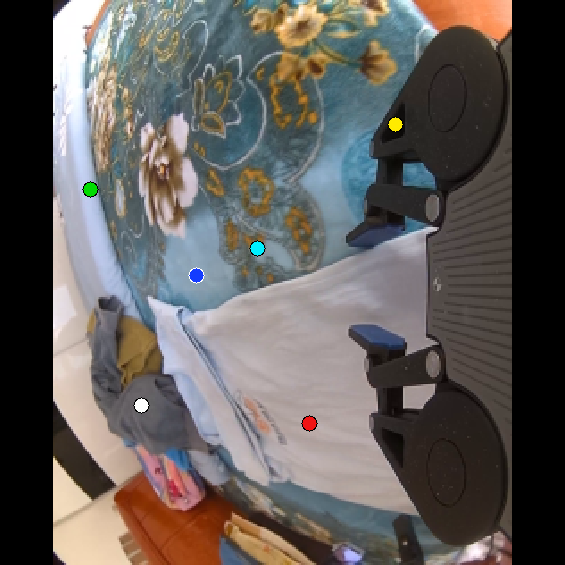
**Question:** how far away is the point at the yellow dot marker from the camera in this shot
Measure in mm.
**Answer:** Approximately 71mm

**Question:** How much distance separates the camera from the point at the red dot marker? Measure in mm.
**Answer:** Approximately 259mm

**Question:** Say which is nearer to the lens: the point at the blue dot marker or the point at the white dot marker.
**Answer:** The point at the blue dot marker

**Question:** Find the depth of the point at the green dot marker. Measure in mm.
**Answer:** Approximately 428mm

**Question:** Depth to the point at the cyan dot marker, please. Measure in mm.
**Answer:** Approximately 211mm

